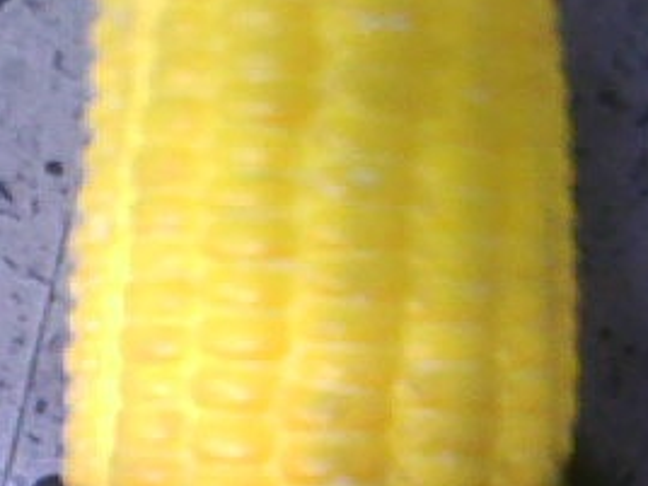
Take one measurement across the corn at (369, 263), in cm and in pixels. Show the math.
Physical size ≈ 4.3 cm
Edges: (76, 263), (571, 263)
Size in pixels = 571 - 76 = 495 px
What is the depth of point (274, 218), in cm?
9.2
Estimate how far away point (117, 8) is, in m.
0.105
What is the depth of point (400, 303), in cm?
9.1
